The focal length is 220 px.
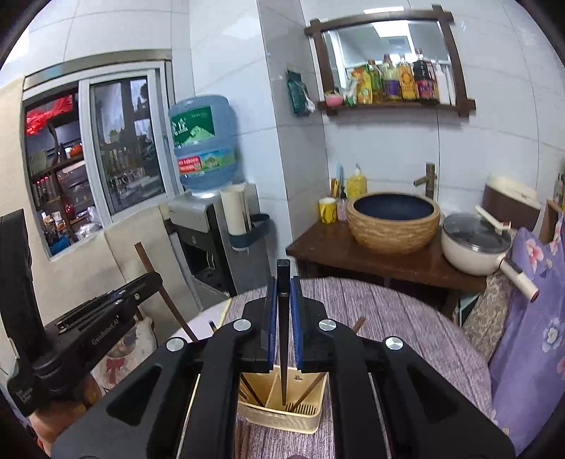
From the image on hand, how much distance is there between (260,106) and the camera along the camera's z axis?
0.759 m

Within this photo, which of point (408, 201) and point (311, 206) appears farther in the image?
point (311, 206)

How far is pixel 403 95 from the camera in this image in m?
0.688

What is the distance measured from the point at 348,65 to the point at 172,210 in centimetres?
109.5

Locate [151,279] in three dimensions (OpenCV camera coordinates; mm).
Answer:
(-116, 45, 162)

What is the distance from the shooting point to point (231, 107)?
831 mm

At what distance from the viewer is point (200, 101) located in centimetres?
66.9

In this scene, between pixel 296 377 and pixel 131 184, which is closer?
pixel 296 377

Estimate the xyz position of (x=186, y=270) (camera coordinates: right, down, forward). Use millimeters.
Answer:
(-514, 225, 1066)

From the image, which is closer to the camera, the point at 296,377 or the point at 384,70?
the point at 296,377

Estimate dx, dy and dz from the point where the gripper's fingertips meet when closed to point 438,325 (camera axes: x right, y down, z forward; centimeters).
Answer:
(38.7, 20.6, 27.0)

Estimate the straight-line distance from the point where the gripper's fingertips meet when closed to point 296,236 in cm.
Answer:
84.2

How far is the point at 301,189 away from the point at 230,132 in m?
0.393

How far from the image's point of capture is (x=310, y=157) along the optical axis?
98.3 cm

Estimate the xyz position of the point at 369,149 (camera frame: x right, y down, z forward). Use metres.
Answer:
(0.426, -0.389, 0.964)

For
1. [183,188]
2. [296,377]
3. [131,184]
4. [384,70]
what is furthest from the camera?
[183,188]

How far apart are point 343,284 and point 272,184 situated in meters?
0.494

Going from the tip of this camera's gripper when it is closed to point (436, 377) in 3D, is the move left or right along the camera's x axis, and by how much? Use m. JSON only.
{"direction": "right", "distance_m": 0.051}

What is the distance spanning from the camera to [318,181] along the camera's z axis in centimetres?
106.6

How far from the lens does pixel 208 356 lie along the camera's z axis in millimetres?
63

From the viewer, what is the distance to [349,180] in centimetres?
102.1

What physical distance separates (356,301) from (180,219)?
753mm

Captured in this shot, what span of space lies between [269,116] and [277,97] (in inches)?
3.29

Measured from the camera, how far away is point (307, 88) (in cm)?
88.3

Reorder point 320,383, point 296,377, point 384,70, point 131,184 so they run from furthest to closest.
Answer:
point 131,184 → point 384,70 → point 296,377 → point 320,383

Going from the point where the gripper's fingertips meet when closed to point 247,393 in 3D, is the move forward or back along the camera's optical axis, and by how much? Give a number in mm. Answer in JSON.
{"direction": "forward", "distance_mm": 139}

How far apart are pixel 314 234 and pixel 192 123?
27.28 inches
